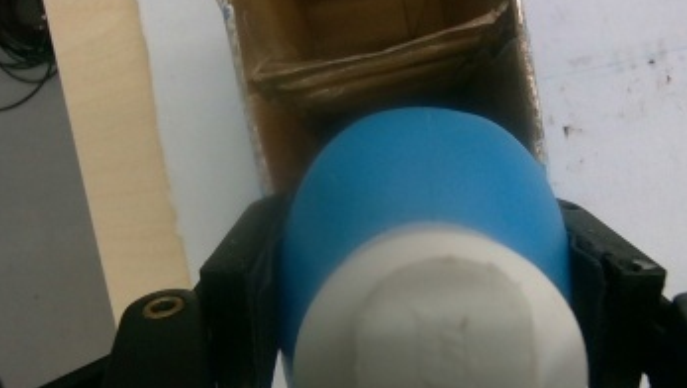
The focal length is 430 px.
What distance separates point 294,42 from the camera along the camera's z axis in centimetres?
25.5

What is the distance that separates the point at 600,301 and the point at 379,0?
0.944 ft

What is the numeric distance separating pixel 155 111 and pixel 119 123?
34 mm

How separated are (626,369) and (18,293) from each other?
54.74 inches

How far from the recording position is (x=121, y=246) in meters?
0.376

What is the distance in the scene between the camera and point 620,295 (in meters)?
0.071

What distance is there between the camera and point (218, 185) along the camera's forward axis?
34.7 centimetres

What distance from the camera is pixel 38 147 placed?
1103 mm

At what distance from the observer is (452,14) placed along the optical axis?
0.920 ft

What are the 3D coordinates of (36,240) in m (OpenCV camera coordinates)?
(-0.767, 0.117, 1.117)

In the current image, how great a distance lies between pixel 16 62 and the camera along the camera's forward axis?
110.0cm

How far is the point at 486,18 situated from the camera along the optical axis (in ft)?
0.495

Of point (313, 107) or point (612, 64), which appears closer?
point (313, 107)

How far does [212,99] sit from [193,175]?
6.2 centimetres

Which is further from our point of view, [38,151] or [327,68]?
[38,151]

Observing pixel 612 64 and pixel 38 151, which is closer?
pixel 612 64

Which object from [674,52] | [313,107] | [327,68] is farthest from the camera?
[674,52]

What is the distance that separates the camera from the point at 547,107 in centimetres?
30.4

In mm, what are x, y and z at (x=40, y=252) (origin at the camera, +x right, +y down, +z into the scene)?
(-757, 146, 1116)

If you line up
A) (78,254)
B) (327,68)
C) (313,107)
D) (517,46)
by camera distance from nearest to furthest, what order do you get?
1. (517,46)
2. (327,68)
3. (313,107)
4. (78,254)

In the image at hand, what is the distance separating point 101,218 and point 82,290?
34.58 inches

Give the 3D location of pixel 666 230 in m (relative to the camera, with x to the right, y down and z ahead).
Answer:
(0.235, 0.027, 0.296)

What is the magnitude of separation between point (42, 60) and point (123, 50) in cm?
91.2
